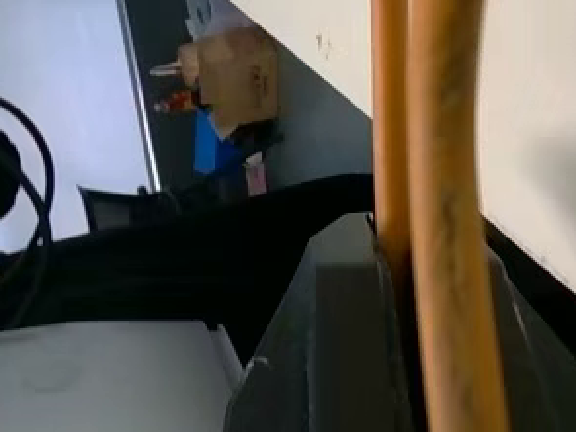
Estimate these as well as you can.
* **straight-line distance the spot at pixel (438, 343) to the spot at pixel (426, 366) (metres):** 0.003
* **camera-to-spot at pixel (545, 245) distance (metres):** 0.142
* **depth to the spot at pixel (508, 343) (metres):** 0.067
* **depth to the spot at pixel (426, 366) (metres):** 0.066
